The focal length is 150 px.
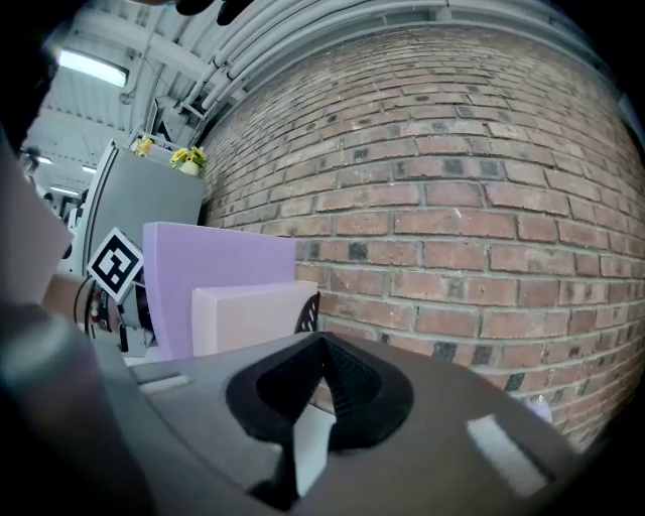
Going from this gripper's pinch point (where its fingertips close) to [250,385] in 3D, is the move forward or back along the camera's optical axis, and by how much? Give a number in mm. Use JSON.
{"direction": "back", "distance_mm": 60}

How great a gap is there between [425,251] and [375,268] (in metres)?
0.10

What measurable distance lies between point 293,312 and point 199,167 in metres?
0.94

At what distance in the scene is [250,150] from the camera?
0.60 m

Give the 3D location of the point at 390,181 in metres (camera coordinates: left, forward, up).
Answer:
(-0.142, 0.286, 0.157)

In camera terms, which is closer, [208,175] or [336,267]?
[336,267]

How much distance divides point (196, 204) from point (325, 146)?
711mm

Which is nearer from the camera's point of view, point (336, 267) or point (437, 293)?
point (437, 293)

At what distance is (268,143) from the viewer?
0.53 meters

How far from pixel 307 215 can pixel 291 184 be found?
0.12m

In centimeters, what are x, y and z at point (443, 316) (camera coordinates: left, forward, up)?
(-21.1, 21.5, -10.6)

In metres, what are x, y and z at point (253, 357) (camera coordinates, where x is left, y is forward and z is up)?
(0.037, 0.069, -0.054)

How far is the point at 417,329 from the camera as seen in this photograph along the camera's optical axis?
0.768ft

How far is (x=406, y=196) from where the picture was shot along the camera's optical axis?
0.880ft

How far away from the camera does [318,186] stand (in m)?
0.37

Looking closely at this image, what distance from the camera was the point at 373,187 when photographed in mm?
303

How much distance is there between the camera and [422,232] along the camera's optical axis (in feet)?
0.82

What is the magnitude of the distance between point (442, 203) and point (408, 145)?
0.513ft

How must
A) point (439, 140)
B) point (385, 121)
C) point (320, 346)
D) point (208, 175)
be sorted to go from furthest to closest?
point (208, 175) → point (385, 121) → point (439, 140) → point (320, 346)

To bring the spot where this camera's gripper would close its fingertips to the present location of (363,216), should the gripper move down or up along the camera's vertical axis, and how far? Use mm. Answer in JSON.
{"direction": "up", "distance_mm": 138}

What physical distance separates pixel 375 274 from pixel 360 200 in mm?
162

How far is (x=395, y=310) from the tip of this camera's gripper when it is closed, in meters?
0.21

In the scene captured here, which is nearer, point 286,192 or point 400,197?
point 400,197

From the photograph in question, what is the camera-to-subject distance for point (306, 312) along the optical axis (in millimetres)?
277

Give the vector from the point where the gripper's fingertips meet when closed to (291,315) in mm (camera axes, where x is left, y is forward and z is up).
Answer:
(48, 148, -51)

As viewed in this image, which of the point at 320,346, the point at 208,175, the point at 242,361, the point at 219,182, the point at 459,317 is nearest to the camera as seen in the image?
the point at 242,361

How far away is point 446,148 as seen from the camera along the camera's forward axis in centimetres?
22.9
